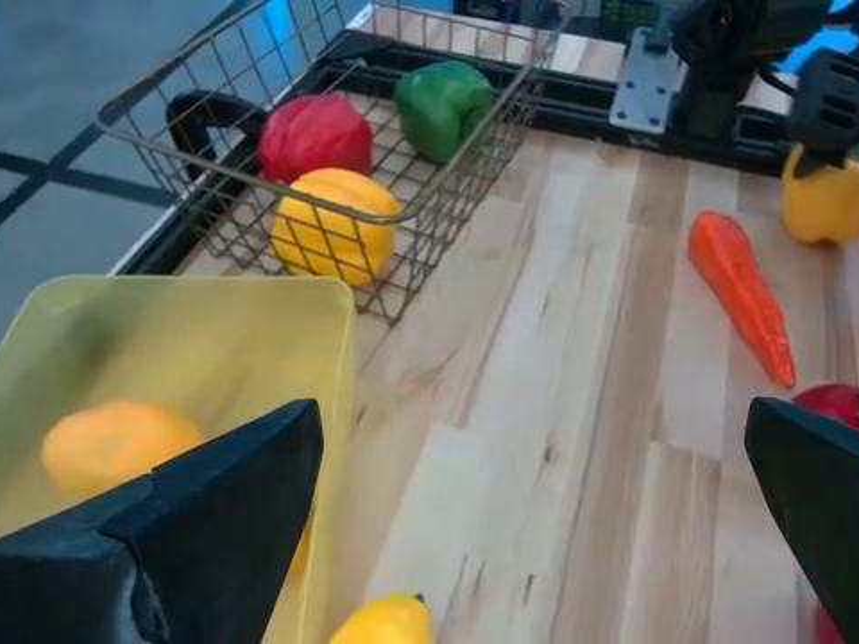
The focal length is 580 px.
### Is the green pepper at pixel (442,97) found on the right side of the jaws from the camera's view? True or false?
False

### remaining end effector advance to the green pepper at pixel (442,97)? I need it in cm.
40.3 centimetres from the fingertips.

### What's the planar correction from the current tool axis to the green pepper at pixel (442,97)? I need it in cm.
Aligning the claw with the green pepper at pixel (442,97) in gripper coordinates takes 4.3 centimetres left and 7.1 centimetres up.

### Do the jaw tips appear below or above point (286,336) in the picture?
In the picture, the jaw tips are below point (286,336).

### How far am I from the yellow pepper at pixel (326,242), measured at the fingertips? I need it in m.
0.270 metres, roughly.

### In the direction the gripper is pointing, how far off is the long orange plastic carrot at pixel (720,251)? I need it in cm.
31.7 centimetres forward.

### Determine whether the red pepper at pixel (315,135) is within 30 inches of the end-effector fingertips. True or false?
True

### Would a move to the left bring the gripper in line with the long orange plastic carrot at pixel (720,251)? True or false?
False

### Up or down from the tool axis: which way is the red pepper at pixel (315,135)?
In the gripper's frame, pointing straight at the red pepper at pixel (315,135) requires the gripper to move up.

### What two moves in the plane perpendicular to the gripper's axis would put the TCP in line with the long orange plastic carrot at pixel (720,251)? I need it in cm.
It's 16.2 centimetres right and 3.5 centimetres down in the gripper's frame.

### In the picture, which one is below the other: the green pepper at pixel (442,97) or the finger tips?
In the picture, the finger tips are below the green pepper at pixel (442,97).

